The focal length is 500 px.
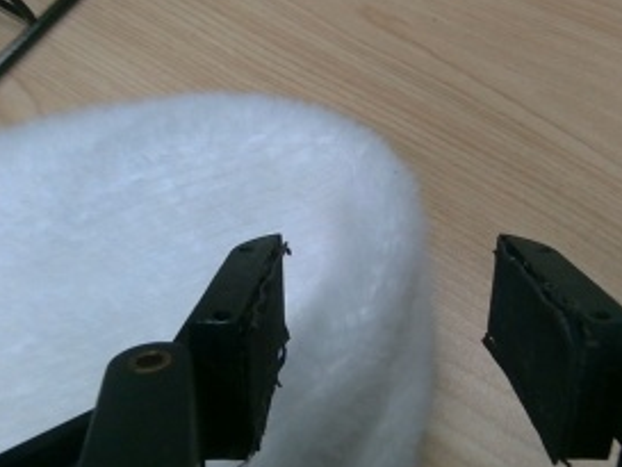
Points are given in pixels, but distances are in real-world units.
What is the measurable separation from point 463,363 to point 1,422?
135 millimetres

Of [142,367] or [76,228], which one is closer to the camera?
[142,367]

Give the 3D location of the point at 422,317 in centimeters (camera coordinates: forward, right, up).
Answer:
(15.3, 3.5, -2.7)

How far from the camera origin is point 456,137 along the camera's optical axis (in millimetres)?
174

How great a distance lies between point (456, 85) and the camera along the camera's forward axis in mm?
181

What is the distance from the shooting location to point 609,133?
0.558 feet

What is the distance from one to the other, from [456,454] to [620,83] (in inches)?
5.74

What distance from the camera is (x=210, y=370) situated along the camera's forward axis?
0.240ft

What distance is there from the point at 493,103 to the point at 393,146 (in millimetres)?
41

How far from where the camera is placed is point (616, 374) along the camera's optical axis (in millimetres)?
67

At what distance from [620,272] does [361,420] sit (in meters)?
0.10

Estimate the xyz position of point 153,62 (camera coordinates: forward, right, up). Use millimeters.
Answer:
(194, -60, 65)

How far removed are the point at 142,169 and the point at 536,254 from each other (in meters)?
0.13

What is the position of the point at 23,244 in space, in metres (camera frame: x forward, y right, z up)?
(0.166, -0.092, -0.004)

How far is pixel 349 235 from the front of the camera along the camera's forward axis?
156 millimetres

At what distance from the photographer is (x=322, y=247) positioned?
15.6cm

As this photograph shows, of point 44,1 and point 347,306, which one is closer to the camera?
point 347,306

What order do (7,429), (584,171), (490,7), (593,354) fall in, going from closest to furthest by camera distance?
1. (593,354)
2. (7,429)
3. (584,171)
4. (490,7)

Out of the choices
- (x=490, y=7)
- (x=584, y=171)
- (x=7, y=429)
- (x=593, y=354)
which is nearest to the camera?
(x=593, y=354)

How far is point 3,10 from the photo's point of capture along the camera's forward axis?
20.7cm

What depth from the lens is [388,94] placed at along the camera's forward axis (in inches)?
7.17

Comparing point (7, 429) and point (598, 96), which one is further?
point (598, 96)

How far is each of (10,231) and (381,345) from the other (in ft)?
0.41
